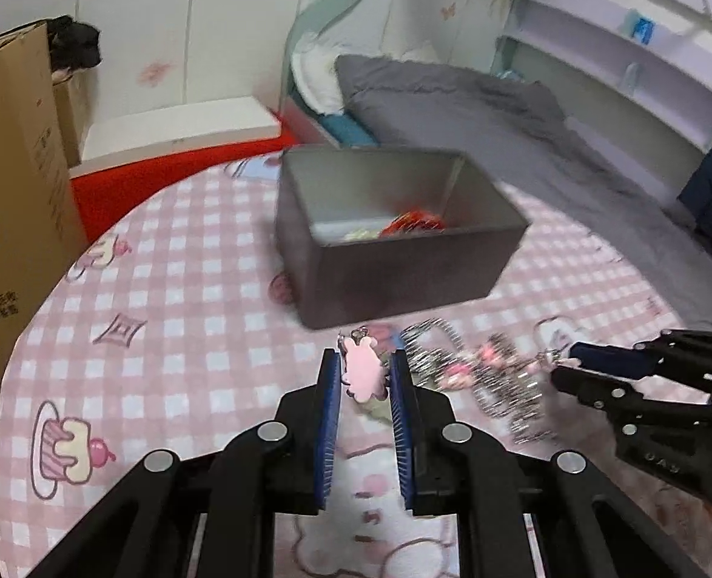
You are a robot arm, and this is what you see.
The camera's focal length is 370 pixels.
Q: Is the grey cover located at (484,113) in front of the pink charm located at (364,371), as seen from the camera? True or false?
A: False.
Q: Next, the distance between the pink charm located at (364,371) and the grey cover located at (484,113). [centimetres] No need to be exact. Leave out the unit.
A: 128
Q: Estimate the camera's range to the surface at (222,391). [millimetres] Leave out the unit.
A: 179
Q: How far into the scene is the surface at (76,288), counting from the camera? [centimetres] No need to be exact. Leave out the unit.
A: 20
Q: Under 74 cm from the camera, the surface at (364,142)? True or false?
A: False.
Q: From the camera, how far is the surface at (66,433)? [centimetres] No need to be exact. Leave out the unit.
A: 14
